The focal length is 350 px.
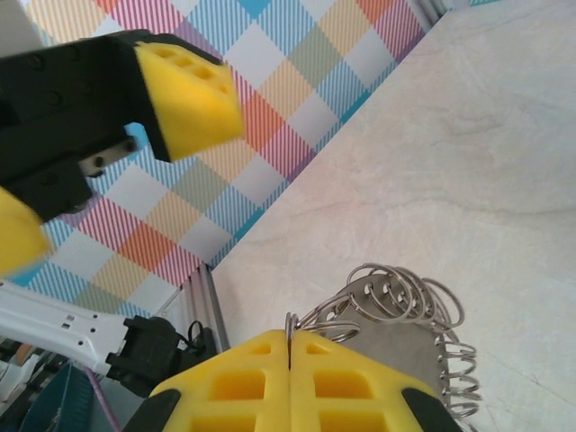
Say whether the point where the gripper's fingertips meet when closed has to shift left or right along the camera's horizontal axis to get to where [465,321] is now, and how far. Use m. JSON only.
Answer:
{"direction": "right", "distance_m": 0.161}

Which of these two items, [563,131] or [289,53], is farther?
[289,53]

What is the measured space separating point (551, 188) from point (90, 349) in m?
0.52

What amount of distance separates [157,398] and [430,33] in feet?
2.61

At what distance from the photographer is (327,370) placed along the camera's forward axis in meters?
0.07

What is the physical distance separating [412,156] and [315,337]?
0.47 m

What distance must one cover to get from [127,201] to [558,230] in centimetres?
66.8

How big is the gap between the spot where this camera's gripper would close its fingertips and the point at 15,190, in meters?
0.14

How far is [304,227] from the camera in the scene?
589mm

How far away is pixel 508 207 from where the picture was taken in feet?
1.15

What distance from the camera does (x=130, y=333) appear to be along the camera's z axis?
448 millimetres

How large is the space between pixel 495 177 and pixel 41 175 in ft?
1.33

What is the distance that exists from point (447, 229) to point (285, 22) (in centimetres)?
50.4

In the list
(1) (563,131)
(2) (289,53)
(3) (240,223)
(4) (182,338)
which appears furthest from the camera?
(3) (240,223)

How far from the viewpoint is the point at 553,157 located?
13.68 inches

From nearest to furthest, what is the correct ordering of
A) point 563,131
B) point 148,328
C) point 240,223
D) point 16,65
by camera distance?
point 16,65, point 563,131, point 148,328, point 240,223

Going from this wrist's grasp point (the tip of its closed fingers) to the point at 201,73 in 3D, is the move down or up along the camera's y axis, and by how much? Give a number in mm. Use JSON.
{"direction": "up", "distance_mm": 100}

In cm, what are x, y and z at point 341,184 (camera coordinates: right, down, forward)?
(9.6, -5.5, 58.9)

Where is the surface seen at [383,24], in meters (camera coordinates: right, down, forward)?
(0.207, -0.399, 0.727)

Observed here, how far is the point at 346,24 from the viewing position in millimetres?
702

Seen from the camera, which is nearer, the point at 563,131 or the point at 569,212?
the point at 569,212

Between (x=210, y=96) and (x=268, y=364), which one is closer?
(x=268, y=364)

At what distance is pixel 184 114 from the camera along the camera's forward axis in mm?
161

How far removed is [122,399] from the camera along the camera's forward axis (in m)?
0.62

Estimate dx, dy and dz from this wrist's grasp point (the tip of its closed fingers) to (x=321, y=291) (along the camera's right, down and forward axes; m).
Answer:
(0.049, 0.062, 0.374)

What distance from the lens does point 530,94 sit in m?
0.42

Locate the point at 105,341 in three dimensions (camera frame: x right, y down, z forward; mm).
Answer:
(-215, 150, 424)
